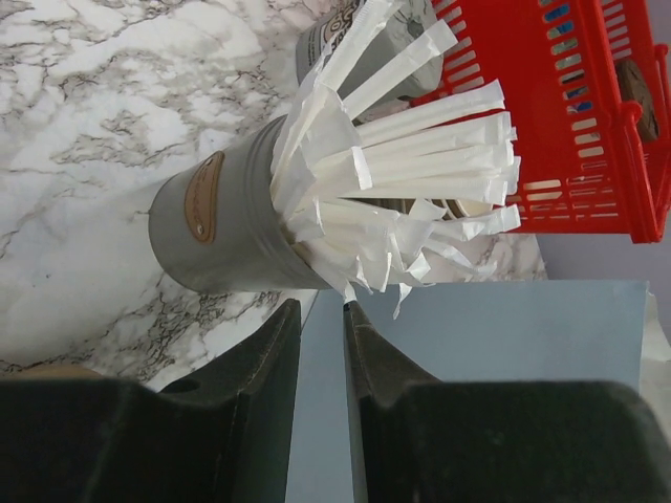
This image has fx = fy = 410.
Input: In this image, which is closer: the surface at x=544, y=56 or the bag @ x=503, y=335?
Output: The bag @ x=503, y=335.
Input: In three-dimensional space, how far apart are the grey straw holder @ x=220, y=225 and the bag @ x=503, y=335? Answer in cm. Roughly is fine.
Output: 19 cm.
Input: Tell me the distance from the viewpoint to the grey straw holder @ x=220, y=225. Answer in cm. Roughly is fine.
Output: 23 cm.
